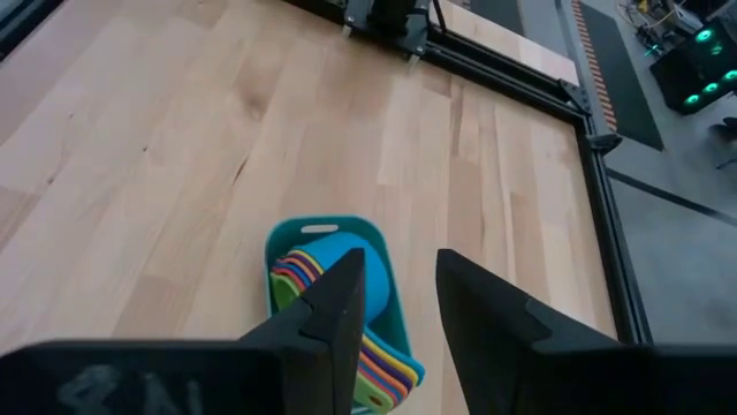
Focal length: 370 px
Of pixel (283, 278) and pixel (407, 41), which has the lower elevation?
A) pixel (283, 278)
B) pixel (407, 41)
B
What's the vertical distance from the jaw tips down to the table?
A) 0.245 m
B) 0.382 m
A
